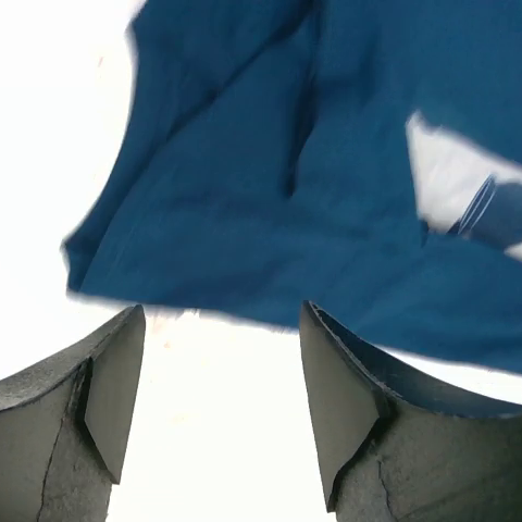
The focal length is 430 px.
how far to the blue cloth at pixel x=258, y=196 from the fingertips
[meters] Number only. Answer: 0.151
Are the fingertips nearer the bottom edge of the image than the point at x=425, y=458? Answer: no
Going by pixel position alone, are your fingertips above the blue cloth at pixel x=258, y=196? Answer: no
